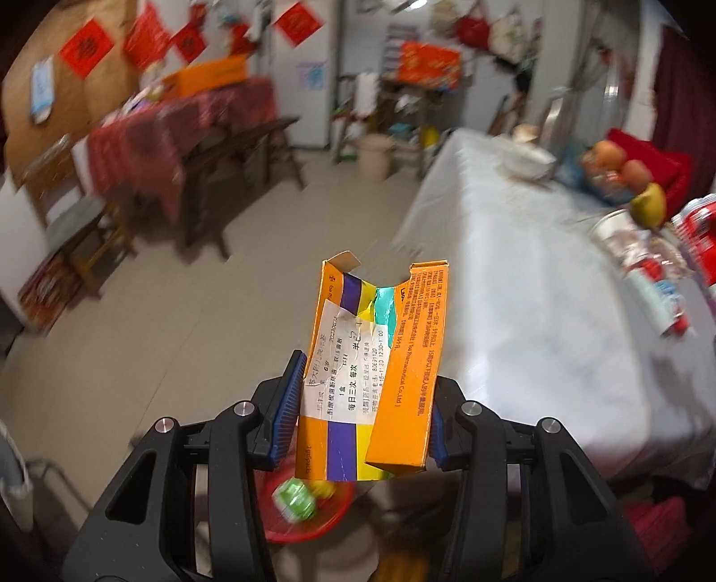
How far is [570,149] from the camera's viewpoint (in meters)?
0.439

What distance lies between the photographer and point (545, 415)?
13.6 centimetres

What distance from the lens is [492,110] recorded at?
1.784 meters

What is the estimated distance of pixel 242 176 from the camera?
5.864 feet

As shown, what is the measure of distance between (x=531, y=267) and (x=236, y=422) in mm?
276

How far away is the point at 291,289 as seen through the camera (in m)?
1.124

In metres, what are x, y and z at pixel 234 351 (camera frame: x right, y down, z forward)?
(-0.444, 0.230, 0.899)

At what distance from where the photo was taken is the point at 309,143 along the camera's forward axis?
2195 mm

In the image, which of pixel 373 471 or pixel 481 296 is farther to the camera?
pixel 481 296

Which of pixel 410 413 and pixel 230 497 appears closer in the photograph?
pixel 230 497

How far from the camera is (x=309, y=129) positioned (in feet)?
6.863

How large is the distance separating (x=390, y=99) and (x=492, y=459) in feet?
6.983

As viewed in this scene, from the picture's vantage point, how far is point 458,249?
26.9 centimetres

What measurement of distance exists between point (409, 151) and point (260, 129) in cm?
112.7

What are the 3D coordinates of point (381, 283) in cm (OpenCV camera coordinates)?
(9.5, -1.5, 118.3)

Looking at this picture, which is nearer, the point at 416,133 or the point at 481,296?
the point at 481,296

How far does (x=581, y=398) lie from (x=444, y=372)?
0.375 feet

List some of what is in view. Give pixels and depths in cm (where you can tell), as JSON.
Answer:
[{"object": "tiled floor", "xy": [134, 349], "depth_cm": 82.9}, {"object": "red-covered side table", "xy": [178, 130], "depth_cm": 79.4}, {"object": "red bin", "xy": [309, 514], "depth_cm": 34.8}, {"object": "torn orange medicine carton", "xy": [381, 371]}, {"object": "white-clothed table", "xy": [514, 291], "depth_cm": 21.2}]
